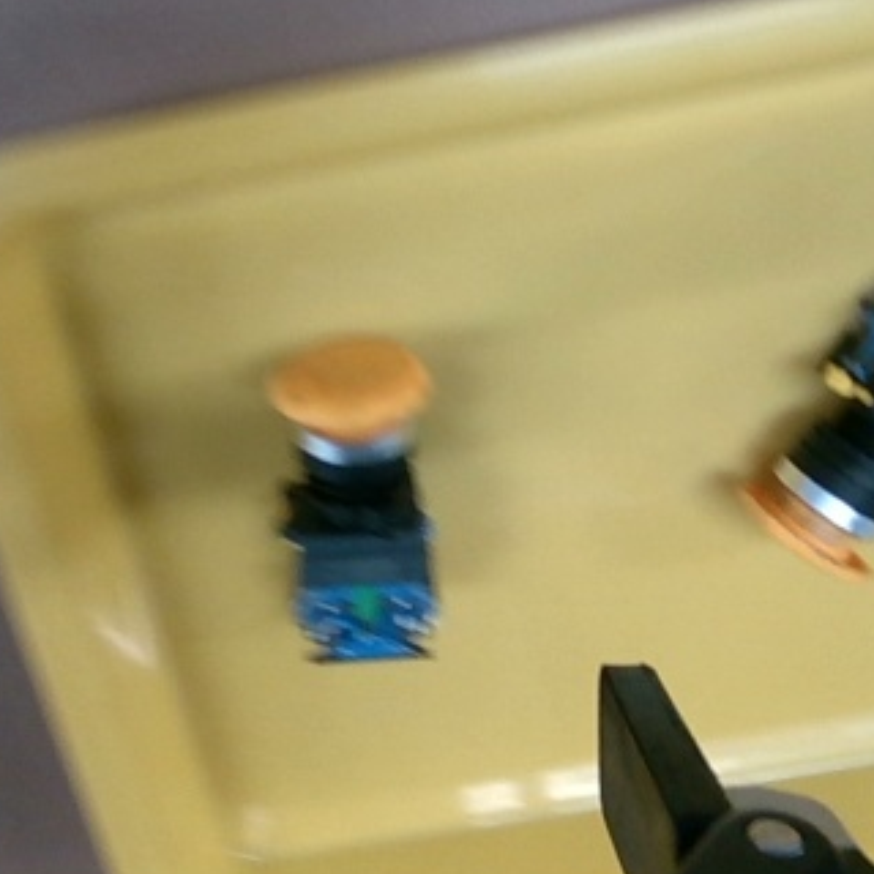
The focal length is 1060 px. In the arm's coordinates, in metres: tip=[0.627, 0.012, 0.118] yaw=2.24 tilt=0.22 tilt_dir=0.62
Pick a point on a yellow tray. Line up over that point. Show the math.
Yellow tray: pixel (621, 228)
Going straight down, the gripper lands at: (312, 422)
Gap right in the picture ≈ 0.078 m
Gap up in the picture ≈ 0.040 m
Picture right, in the arm's axes = (cos(yaw), sin(yaw)) = (cos(2.24), sin(2.24)) = (-0.620, 0.784)
Picture up, in the arm's axes = (-sin(yaw), cos(yaw)) = (-0.784, -0.620)
Move = gap right × picture right + gap up × picture up = 0.078 × (-0.620, 0.784) + 0.040 × (-0.784, -0.620) = (-0.080, 0.036) m
Target = tip + move = (0.627, 0.012) + (-0.080, 0.036) = (0.547, 0.048) m
Length of the move = √((-0.080)² + 0.036²) = 0.088 m
Lined up to begin with (within 0.02 m)? 0.088 ≥ 0.02, so no
